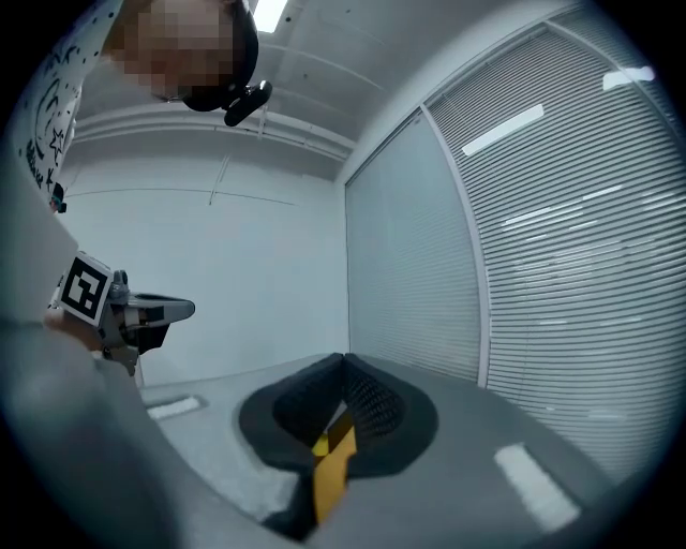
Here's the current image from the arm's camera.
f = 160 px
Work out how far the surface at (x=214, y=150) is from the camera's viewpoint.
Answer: It's 1364 millimeters away.
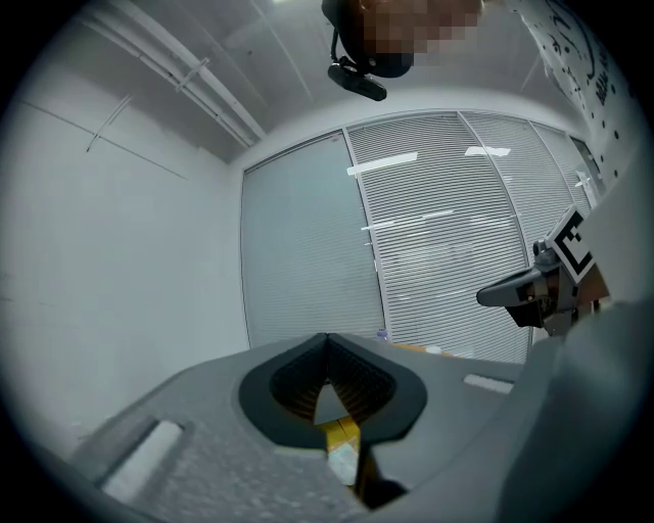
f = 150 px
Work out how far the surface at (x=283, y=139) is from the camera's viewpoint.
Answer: It's 1359 millimeters away.
